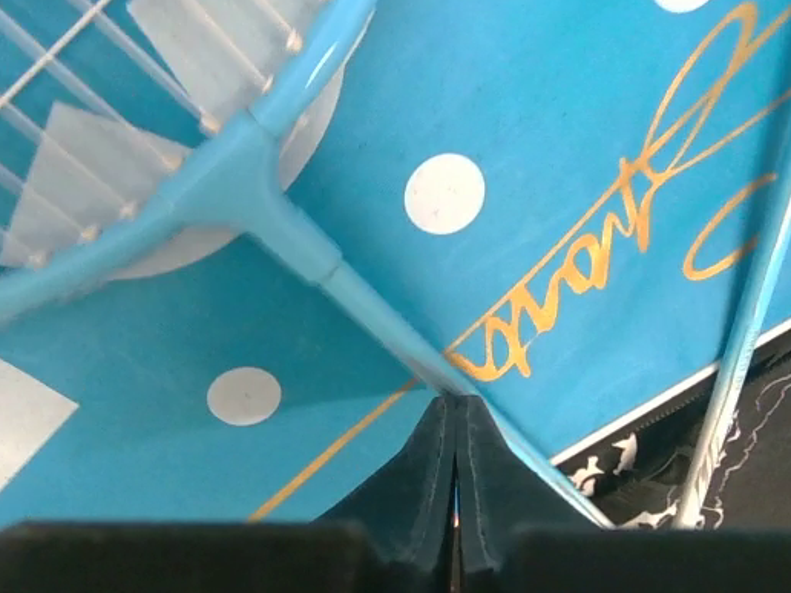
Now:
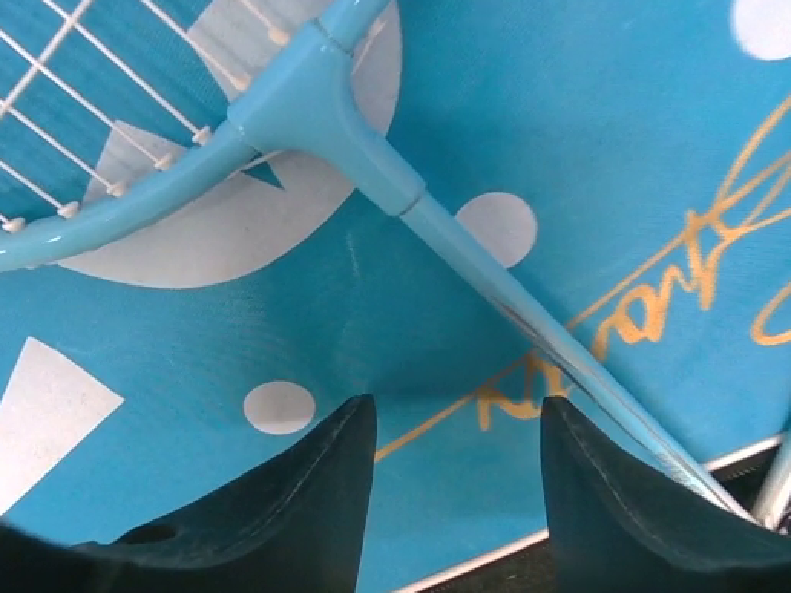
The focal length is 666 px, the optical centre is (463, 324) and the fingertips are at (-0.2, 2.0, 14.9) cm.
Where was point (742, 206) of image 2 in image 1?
[666, 150]
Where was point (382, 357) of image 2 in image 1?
[345, 334]
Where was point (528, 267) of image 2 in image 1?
[479, 226]
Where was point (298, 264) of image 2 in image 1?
[251, 248]
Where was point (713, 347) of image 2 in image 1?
[652, 287]
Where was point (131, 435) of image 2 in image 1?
[86, 444]
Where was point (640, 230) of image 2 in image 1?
[579, 181]
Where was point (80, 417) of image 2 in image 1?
[30, 430]
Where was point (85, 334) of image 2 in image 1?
[29, 336]
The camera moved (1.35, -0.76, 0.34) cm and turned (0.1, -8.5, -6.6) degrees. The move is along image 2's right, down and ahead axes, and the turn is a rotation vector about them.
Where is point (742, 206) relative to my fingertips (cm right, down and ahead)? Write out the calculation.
Same point in image 1: (666, 150)
Lens distortion: small
Corrected for the turn = (666, 150) rotated by (-0.1, 8.5, 6.6) degrees = (800, 172)
Disparity in x = 800 − 742 = 58 px
Pixels from centre = 800 − 463 = 337 px
Depth = (focal length × move right − pixels from centre × move ahead) ÷ disparity = (666 × 1.35 − 337 × 0.34) ÷ 58 = (899.1 − 114.58) ÷ 58 = 784.52 ÷ 58 = 13.5 cm
Right of the camera = (x − centre x) × depth ÷ focal length = (742 − 463) × 13.5 ÷ 666 = 5.7 cm
Down from the camera = (y − centre y) × depth ÷ focal length = (206 − 324) × 13.5 ÷ 666 = -2.4 cm
From the fingertips = (right, down, depth) − fingertips = (5.7, -2.4, 13.5) − (-0.2, 2.0, 14.9) = (5.9, -4.4, -1.4) cm
Between the fingers? no
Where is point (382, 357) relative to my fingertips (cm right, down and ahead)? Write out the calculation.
Same point in image 1: (345, 334)
Lens distortion: small
Corrected for the turn = (345, 334) rotated by (-0.1, 8.5, 6.6) degrees = (444, 327)
Disparity in x = 444 − 382 = 62 px
Pixels from centre = 444 − 463 = -19 px
Depth = (focal length × move right − pixels from centre × move ahead) ÷ disparity = (666 × 1.35 − (-19) × 0.34) ÷ 62 = (899.1 − (-6.46)) ÷ 62 = 905.56 ÷ 62 = 14.6 cm
Right of the camera = (x − centre x) × depth ÷ focal length = (382 − 463) × 14.6 ÷ 666 = -1.8 cm
Down from the camera = (y − centre y) × depth ÷ focal length = (357 − 324) × 14.6 ÷ 666 = 0.7 cm
From the fingertips = (right, down, depth) − fingertips = (-1.8, 0.7, 14.6) − (-0.2, 2.0, 14.9) = (-1.6, -1.3, -0.3) cm
Between the fingers? maybe
